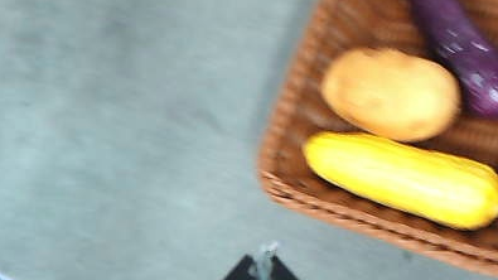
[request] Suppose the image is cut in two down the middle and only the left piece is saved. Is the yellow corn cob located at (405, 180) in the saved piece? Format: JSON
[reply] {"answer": "no"}
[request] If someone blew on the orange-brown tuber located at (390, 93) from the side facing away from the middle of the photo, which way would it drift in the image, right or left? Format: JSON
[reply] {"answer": "left"}
